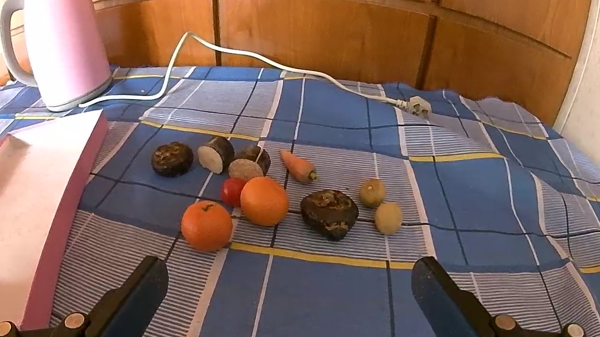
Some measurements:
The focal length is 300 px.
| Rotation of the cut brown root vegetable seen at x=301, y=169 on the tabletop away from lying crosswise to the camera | 58° |
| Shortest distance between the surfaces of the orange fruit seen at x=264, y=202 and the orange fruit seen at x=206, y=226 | 18 mm |
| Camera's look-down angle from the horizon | 38° |
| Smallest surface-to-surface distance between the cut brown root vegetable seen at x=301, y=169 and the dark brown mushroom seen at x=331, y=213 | 36 mm |
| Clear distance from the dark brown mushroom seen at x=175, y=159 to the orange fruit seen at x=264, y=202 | 80 mm |
